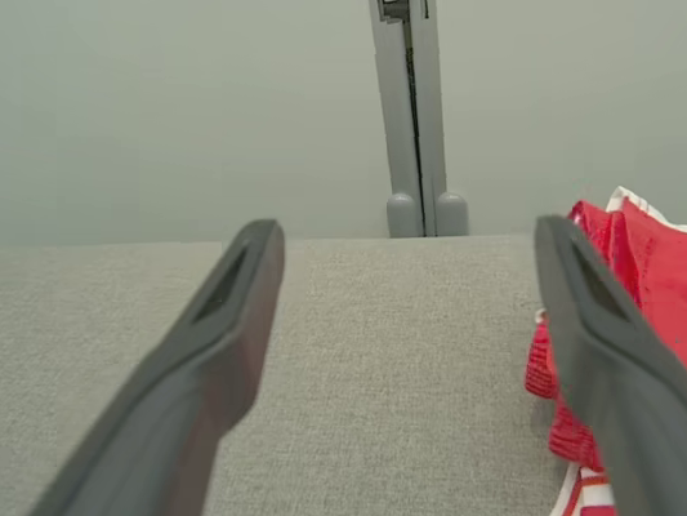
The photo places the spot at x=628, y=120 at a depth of 731 mm.
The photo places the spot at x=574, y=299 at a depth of 88 mm.
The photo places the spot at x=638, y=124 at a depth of 732 mm.
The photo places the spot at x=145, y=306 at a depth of 450 mm.
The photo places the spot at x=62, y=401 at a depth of 373 mm.
